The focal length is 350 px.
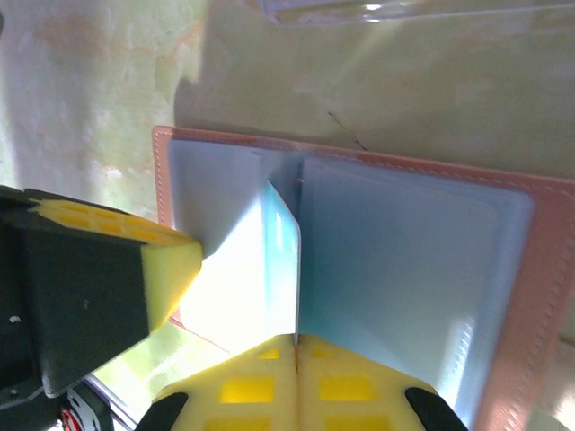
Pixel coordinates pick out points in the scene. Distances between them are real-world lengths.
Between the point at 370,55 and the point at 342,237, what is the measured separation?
57 mm

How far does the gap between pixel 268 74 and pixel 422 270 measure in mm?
84

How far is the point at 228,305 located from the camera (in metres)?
0.168

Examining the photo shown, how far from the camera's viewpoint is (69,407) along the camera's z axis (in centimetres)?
34.3

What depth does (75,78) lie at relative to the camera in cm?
20.7

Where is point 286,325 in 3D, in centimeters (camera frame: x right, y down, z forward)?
(-0.2, 4.4, 14.1)

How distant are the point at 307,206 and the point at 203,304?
0.090 metres

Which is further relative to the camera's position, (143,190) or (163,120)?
(143,190)

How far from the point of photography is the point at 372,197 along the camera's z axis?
0.110 meters

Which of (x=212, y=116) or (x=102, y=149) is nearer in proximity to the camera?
(x=212, y=116)

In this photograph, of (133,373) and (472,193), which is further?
(133,373)

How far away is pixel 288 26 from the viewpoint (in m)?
0.115

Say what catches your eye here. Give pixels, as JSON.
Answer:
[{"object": "clear sheet", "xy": [386, 9]}]

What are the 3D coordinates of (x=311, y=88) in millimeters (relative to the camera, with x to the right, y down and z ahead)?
(7, -42, 115)

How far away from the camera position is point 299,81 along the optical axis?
117 mm

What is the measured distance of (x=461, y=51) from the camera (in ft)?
0.287

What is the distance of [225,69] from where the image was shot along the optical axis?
135 millimetres

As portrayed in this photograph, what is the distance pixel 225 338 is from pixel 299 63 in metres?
0.133
